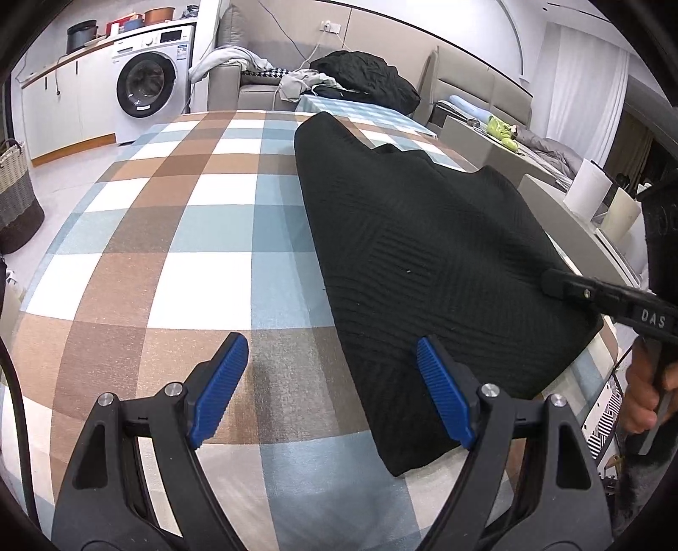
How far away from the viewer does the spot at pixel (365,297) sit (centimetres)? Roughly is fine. From where the picture was taken, the spot at pixel (365,297) is about 16cm away.
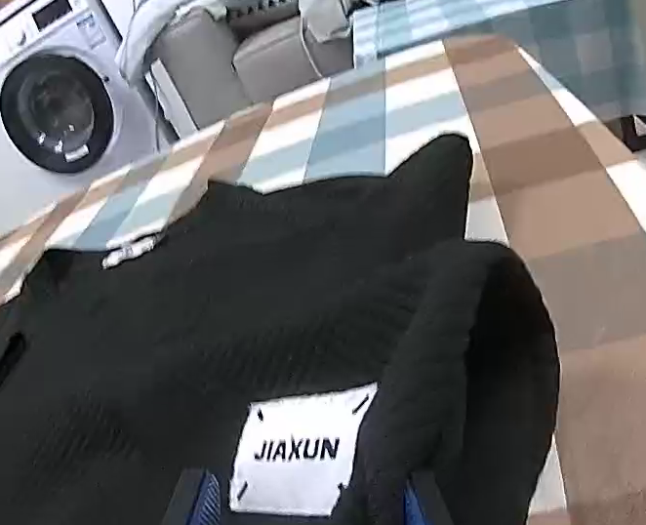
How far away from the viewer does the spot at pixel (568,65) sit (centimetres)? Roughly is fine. From where the picture was taken, the spot at pixel (568,65) is about 110cm away.
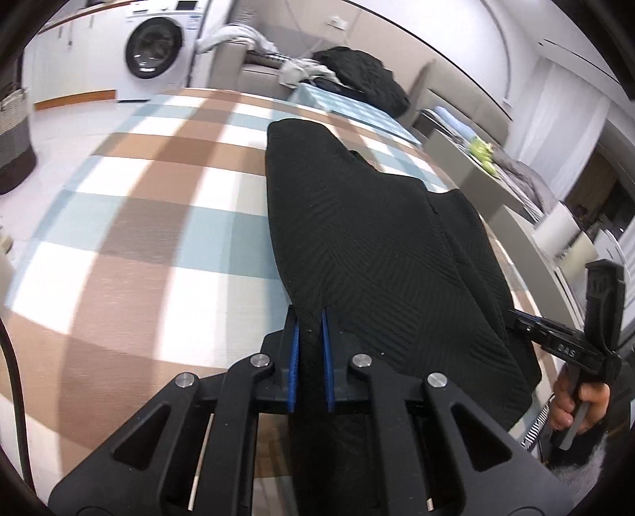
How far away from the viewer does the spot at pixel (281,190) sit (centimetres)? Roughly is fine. From where the picture was taken, the spot at pixel (281,190) is about 21cm away.
